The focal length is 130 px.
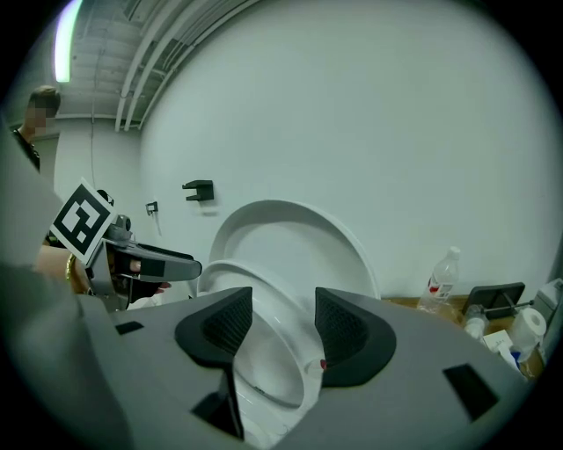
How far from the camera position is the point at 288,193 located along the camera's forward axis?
44.1 cm

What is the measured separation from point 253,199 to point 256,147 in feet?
0.68

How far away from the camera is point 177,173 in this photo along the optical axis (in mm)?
786

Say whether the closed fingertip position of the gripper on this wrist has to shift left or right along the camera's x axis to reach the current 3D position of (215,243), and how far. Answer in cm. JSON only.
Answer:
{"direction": "left", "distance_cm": 13.5}

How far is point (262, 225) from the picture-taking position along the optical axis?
23.8 centimetres

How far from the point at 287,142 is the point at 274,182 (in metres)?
0.14

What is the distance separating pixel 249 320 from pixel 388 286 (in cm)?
45.5

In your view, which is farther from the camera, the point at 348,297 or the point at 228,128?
the point at 228,128

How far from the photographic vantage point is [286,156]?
1.376ft

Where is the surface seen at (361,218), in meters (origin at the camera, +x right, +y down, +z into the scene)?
(0.231, -0.017, 0.352)

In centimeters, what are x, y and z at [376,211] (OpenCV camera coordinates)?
(26.9, -3.6, 32.7)

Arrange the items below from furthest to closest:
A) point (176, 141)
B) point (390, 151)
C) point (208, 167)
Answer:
point (176, 141)
point (208, 167)
point (390, 151)

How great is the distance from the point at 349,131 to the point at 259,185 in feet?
1.16

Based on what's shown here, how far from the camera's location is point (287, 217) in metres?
0.20

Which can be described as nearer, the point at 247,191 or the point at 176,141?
the point at 247,191

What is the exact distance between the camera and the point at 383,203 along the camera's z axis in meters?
0.32

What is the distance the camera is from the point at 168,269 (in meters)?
0.12

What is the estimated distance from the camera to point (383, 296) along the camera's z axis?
1.123 feet

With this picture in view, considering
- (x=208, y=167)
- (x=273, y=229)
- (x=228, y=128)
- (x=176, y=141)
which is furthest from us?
(x=176, y=141)

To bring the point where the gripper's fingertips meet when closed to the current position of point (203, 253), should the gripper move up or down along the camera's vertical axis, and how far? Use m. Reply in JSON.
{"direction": "down", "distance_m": 0.137}

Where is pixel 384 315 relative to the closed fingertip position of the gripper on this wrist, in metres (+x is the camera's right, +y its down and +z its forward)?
(0.064, -0.002, -0.053)

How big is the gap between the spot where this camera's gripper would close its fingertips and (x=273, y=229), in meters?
0.13

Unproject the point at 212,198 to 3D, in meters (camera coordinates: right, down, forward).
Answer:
(-0.355, -0.134, 0.632)

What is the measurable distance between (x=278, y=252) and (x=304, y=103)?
1.572 ft

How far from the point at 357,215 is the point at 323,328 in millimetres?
344

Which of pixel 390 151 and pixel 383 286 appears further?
pixel 383 286

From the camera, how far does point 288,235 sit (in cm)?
21.1
